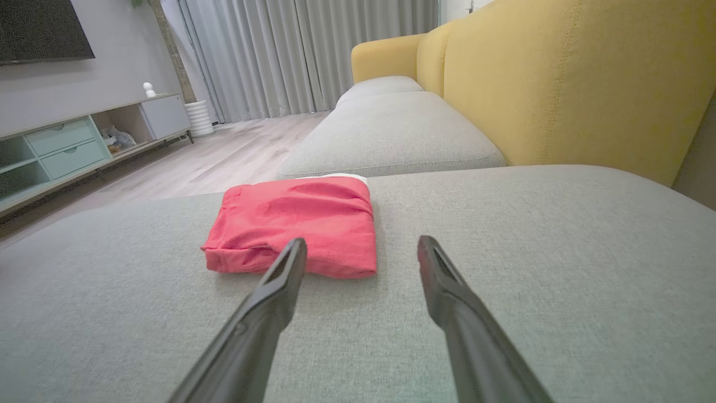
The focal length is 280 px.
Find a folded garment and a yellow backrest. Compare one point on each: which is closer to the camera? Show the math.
Folded garment: pixel (296, 223), depth ~ 25.6 cm
Yellow backrest: pixel (559, 78), depth ~ 47.8 cm
Comparison: 25.6 < 47.8
Answer: folded garment
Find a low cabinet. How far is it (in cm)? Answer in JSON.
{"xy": [67, 145], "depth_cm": 168.6}
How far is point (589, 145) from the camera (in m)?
0.508
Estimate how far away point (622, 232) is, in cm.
25.8
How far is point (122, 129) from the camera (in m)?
2.335
